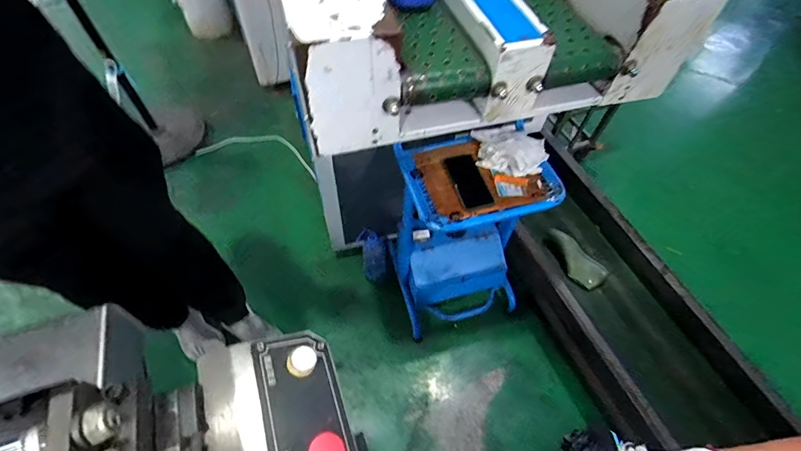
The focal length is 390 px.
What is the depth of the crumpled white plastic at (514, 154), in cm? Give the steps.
Opposite edges: (477, 155), (549, 155)
Actual size ≈ 18.4 cm
Size in the image = 549 − 477 = 72 px
Distance = focal length × actual size ÷ size in the image = 390 × 18.4 ÷ 72 = 99.7 cm
